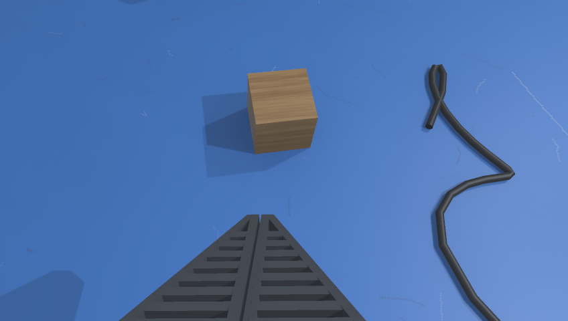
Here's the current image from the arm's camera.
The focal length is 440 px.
Operator: Check whether the distance from the camera to the cube at (280, 110) exceeds 16 cm.
[1] Yes
[2] No
Robot: [1] Yes
Operator: distance camera the spot at (347, 85)
[1] 25.6 cm
[2] 5.8 cm
[3] 15.6 cm
[4] 9.5 cm
Robot: [1] 25.6 cm
Operator: From this vantage point, how far off is the spot at (147, 179)?
[1] 22.0 cm
[2] 104.1 cm
[3] 10.1 cm
[4] 47.9 cm
Robot: [1] 22.0 cm
Operator: What's the camera depth reading for the spot at (321, 1)?
[1] 28.5 cm
[2] 16.3 cm
Robot: [1] 28.5 cm
